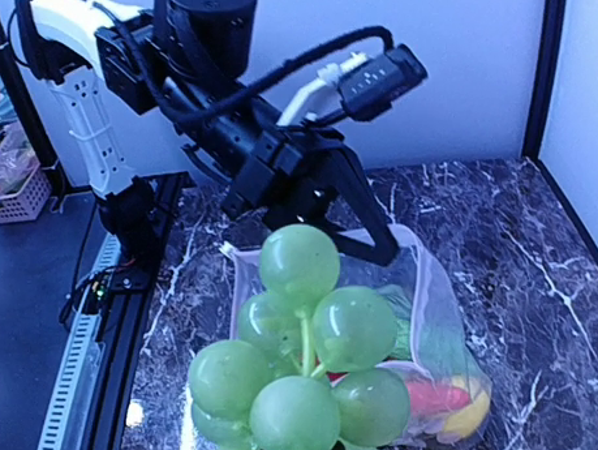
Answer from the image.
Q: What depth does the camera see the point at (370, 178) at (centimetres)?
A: roughly 81.6 cm
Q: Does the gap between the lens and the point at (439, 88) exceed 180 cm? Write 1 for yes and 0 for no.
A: 0
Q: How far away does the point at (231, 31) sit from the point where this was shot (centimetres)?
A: roughly 25.1 cm
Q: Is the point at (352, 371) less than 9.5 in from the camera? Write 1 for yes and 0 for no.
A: 1
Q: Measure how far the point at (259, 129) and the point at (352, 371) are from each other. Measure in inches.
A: roughly 8.5 in
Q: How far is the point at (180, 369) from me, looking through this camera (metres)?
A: roughly 0.559 m
